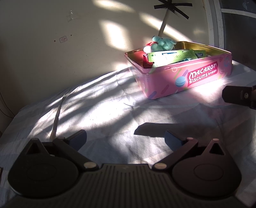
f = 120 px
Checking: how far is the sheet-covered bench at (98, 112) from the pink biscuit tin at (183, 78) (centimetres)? It's about 20.7 centimetres.
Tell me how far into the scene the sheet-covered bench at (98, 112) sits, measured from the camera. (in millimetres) Approximately 274 millimetres.
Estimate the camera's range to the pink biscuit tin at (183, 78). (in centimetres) The depth is 23.6 centimetres.
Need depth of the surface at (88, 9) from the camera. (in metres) That's 0.348 metres.
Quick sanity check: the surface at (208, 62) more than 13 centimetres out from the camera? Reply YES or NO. YES
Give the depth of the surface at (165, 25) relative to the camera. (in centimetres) 43.5 centimetres from the camera.
